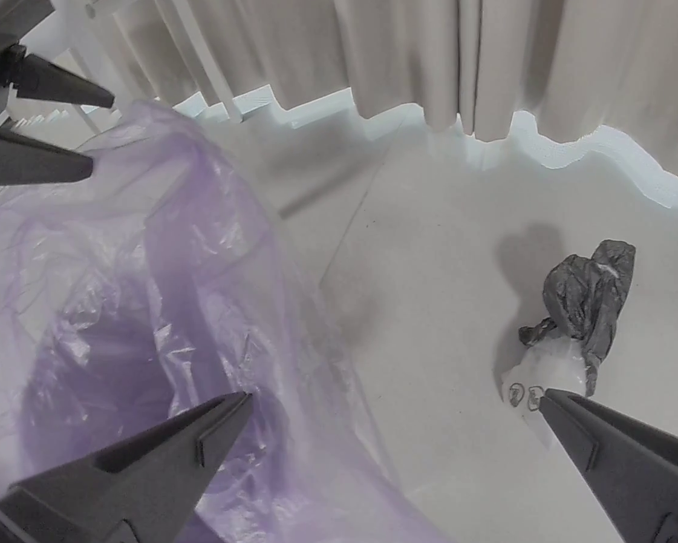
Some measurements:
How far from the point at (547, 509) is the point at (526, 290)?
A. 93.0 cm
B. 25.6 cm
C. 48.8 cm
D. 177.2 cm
B
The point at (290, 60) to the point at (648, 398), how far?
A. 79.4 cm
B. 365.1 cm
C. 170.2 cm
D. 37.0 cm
A
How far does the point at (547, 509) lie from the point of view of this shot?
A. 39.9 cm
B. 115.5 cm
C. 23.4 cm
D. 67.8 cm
C
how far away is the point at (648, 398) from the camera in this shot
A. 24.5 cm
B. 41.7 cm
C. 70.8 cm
A
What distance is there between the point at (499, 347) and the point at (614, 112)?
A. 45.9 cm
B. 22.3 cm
A
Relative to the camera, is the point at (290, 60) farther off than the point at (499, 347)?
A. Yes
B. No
A
